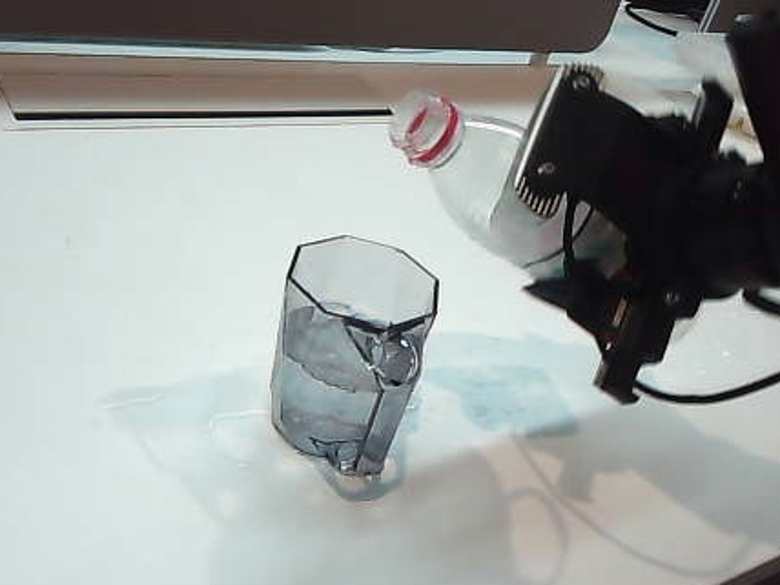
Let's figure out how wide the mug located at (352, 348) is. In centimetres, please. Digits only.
7.7

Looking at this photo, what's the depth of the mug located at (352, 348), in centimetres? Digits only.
40.1

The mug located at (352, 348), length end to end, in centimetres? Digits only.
12.4

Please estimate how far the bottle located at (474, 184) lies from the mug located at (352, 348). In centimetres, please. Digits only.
10.3

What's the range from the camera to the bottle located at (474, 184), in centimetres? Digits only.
41.5

